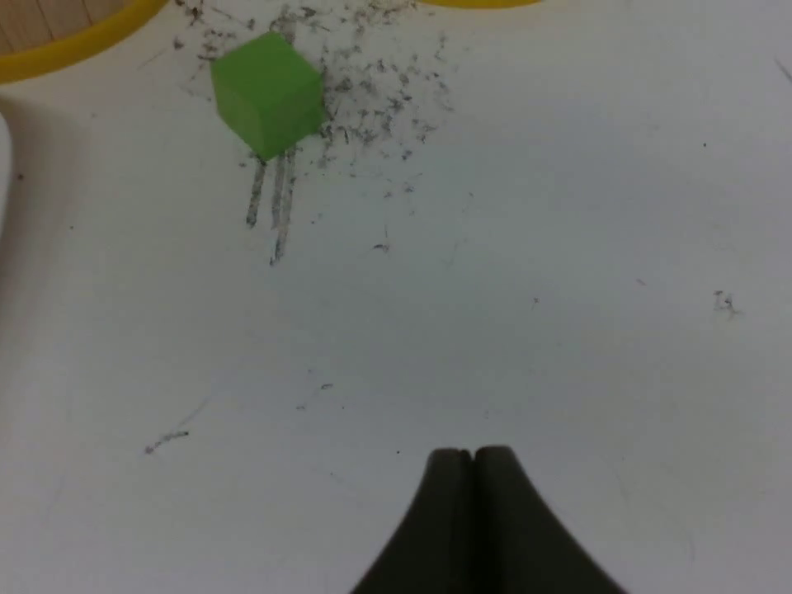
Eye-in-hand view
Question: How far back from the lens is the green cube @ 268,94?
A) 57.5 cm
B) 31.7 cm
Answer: B

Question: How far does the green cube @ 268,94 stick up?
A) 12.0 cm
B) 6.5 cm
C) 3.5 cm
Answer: C

